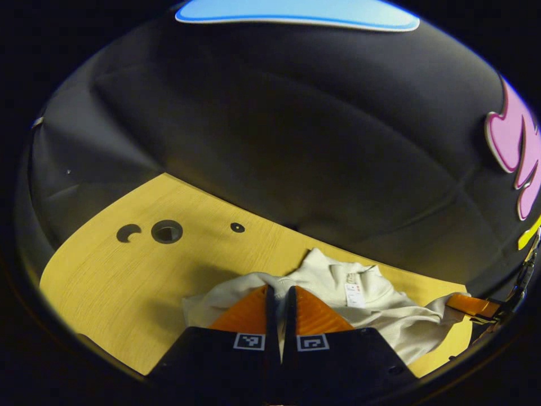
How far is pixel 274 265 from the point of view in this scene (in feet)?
0.84

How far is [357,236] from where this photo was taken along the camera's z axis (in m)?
0.26

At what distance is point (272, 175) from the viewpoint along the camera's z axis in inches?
8.95

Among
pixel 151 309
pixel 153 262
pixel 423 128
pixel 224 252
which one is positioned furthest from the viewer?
pixel 224 252

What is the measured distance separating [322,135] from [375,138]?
0.05 m

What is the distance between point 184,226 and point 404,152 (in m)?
0.31

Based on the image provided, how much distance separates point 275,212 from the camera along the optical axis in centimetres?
28.8

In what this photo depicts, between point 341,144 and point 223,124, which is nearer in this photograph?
point 341,144

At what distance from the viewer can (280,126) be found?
167mm

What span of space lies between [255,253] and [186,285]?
0.12 m

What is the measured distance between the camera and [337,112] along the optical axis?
133 millimetres

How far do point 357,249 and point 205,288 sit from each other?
26.3 cm

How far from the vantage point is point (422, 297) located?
0.823ft

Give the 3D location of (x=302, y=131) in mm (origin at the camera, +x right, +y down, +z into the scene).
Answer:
(31, -80, 163)

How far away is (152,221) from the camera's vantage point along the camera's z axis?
24.6cm

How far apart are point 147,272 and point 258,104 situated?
0.26m

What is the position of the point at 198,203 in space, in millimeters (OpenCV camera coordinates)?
(-130, 1, 304)

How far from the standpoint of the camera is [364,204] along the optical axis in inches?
8.07

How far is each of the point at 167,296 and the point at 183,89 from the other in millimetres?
283

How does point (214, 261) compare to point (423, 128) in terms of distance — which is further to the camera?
point (214, 261)

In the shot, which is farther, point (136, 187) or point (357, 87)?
point (136, 187)

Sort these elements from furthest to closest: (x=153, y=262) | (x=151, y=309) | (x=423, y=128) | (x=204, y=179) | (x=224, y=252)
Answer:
(x=204, y=179)
(x=224, y=252)
(x=153, y=262)
(x=151, y=309)
(x=423, y=128)

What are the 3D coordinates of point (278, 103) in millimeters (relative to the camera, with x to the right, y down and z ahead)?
(5, -107, 147)
